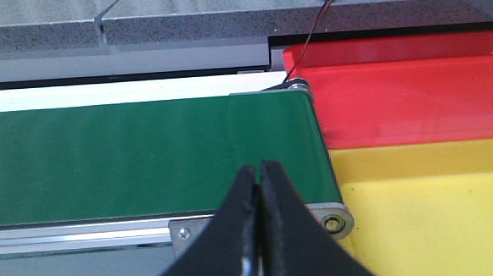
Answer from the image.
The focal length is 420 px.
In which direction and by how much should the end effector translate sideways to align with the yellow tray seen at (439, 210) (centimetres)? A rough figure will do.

About 15 cm right.

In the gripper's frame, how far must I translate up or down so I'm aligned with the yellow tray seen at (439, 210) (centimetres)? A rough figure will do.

Move the gripper 15 cm down.

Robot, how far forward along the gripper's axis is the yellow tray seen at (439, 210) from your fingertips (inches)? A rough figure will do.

7 in forward.

